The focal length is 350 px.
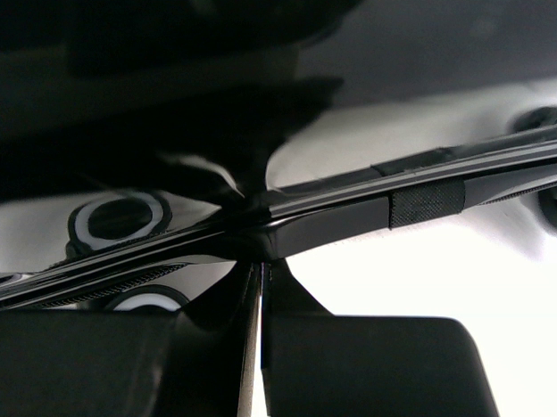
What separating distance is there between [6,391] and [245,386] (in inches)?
2.06

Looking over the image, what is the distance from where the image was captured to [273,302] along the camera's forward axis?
8.4 cm

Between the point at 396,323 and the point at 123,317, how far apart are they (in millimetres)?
27

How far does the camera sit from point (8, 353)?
3.2 centimetres

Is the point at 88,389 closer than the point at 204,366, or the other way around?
the point at 88,389

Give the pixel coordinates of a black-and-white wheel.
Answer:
(117, 221)

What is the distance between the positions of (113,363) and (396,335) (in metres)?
0.026

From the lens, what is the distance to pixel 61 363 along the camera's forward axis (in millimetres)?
31

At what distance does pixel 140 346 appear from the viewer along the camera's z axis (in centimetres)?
3.2

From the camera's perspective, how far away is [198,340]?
0.043 meters

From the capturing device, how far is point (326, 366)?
0.031m

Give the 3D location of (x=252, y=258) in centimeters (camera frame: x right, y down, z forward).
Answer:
(-0.9, 1.8, 12.2)

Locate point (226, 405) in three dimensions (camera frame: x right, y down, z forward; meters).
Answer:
(-0.010, 0.038, 0.066)

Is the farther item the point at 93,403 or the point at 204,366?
the point at 204,366

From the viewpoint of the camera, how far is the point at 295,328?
0.033 m

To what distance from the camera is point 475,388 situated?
3.0 cm
